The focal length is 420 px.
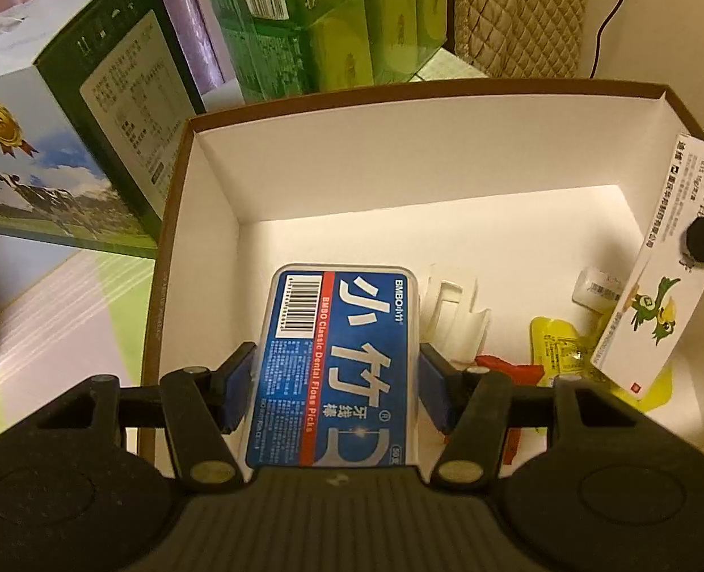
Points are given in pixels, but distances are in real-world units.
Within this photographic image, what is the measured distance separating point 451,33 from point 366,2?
25.7cm

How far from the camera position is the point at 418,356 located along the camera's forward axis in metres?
0.13

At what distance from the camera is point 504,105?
240 millimetres

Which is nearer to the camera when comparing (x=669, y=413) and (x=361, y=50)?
(x=669, y=413)

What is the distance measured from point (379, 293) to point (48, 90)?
198 mm

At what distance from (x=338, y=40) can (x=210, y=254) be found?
184 millimetres

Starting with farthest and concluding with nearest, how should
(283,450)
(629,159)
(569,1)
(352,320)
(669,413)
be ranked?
(569,1) > (629,159) > (669,413) > (352,320) > (283,450)

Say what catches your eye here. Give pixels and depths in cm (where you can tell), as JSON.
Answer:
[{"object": "milk carton box", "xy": [42, 144], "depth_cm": 20.3}, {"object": "small white packet", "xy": [595, 286], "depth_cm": 25.7}, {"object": "floss pick case", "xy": [339, 365], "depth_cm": 13.1}, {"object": "yellow sachet", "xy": [558, 349], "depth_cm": 25.6}, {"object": "white-lined cardboard box", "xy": [213, 206], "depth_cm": 26.7}, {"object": "red wrapper", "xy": [514, 371]}]

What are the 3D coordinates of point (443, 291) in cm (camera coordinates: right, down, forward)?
(6.3, 0.5, 28.7)

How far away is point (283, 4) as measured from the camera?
0.742 feet

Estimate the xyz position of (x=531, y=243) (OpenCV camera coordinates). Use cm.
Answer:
(13.9, -3.1, 30.5)

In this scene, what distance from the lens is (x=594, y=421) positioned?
7.9 centimetres

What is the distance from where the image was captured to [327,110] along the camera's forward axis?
0.774ft

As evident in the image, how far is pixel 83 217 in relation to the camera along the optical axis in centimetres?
27.9

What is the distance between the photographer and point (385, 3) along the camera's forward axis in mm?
299

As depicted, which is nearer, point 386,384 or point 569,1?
point 386,384

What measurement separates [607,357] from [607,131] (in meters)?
0.18

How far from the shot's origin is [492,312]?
0.28 m
